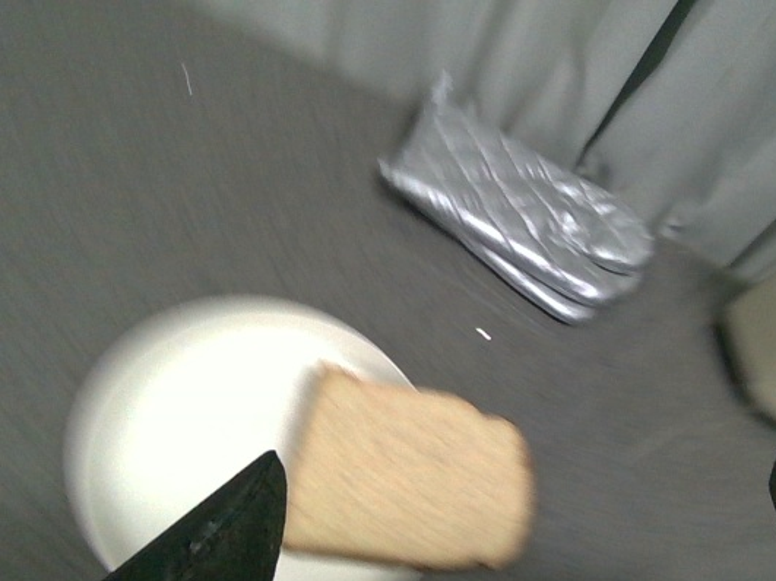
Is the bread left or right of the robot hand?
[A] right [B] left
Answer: B
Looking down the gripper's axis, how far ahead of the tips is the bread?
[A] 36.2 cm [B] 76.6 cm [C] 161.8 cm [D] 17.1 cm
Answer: D
